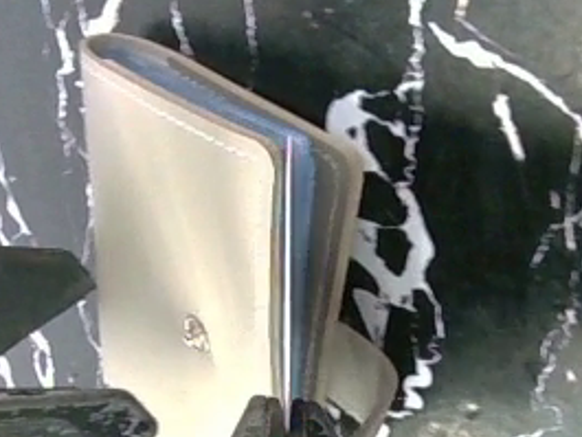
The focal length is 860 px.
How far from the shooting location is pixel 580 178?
139 mm

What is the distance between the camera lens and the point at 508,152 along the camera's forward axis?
0.483ft

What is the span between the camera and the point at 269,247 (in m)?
0.155

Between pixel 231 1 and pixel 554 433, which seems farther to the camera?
pixel 231 1

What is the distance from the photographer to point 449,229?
0.161 m

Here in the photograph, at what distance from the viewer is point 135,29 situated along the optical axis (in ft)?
0.679

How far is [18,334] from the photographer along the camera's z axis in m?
0.252

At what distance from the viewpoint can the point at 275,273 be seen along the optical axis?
155mm

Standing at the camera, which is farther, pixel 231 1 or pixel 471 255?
pixel 231 1

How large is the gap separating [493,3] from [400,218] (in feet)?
0.149

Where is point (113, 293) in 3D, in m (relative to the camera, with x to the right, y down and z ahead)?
(-0.045, 0.019, 0.219)

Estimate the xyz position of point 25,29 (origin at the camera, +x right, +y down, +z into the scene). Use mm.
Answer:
(-72, -51, 241)

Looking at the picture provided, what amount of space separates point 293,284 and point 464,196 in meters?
0.035

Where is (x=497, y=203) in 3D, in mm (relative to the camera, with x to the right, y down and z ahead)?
(36, -2, 152)

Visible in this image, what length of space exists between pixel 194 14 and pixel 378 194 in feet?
0.191

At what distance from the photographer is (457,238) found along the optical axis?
160 mm

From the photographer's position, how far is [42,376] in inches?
12.32

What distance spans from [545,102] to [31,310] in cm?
16.8

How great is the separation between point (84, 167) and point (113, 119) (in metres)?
0.059

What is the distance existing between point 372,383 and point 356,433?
0.039 feet
